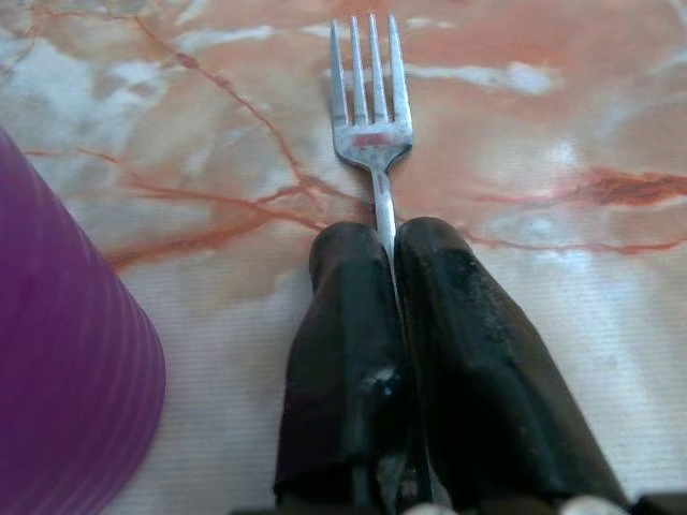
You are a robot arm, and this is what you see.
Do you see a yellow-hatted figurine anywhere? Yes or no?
No.

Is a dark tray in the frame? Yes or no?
No.

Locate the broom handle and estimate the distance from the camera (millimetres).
No broom handle in this image.

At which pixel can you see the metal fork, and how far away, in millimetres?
373,143, 126 mm

